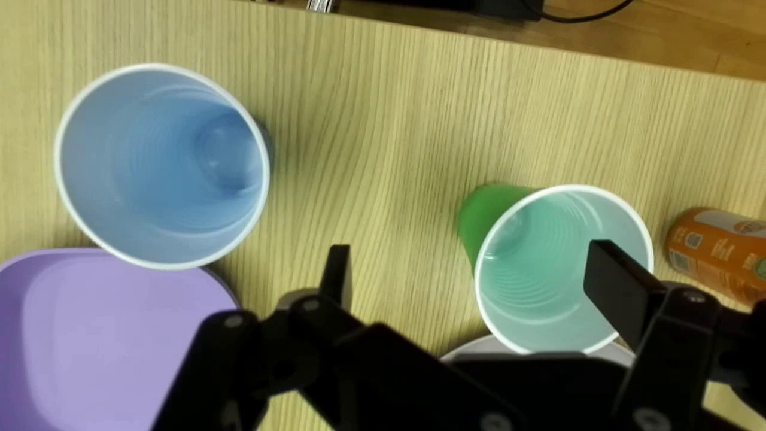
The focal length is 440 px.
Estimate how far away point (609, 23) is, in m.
1.090
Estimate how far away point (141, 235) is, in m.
0.212
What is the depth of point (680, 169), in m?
0.334
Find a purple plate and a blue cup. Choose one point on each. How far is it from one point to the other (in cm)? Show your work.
Purple plate: at (114, 341), depth ~ 33.6 cm
Blue cup: at (162, 167), depth ~ 26.9 cm
Offset in the image plane ~ 14.4 cm
Depth offset = 33.6 - 26.9 = 6.7 cm
Straight-line distance = sqrt(offset in the image plane**2 + depth offset**2) = sqrt(14.4**2 + 6.7**2) = 15.9 cm
